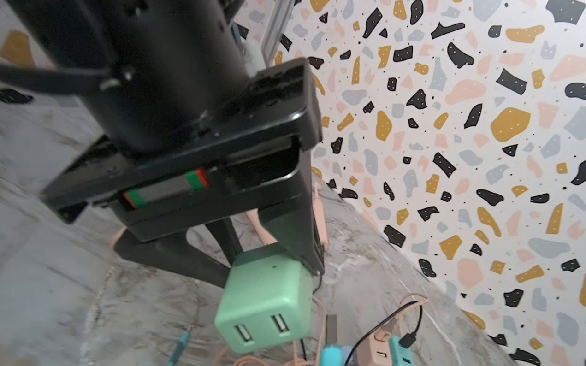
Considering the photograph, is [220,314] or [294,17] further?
[294,17]

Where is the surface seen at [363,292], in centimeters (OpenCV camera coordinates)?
(12.1, 17.5, 51.0)

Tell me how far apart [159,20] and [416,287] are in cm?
61.7

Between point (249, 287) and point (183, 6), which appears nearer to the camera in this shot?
point (183, 6)

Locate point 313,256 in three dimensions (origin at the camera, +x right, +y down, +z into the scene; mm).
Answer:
(11, 35, 154)

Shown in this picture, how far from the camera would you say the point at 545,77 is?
1.666ft

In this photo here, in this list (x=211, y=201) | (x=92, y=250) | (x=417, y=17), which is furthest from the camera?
(x=417, y=17)

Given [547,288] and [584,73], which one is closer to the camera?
[584,73]

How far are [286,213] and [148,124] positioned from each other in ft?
0.174

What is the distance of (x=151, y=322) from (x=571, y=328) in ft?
2.310

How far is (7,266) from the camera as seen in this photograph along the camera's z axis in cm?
33.1

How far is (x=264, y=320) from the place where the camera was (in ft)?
0.451

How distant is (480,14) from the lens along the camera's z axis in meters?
0.559

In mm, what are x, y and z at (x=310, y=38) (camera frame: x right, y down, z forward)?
(47, -326, 784)

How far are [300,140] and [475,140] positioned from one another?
0.606 meters

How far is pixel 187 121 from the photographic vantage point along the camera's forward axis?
0.111m

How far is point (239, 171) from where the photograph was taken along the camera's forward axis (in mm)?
118

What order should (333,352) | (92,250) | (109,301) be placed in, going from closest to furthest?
(333,352)
(109,301)
(92,250)

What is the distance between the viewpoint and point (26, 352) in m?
0.281

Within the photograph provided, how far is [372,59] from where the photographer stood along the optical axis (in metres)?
0.695

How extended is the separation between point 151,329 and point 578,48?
731mm

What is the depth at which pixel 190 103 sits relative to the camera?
10.9 centimetres

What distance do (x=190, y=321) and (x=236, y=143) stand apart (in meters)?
0.309
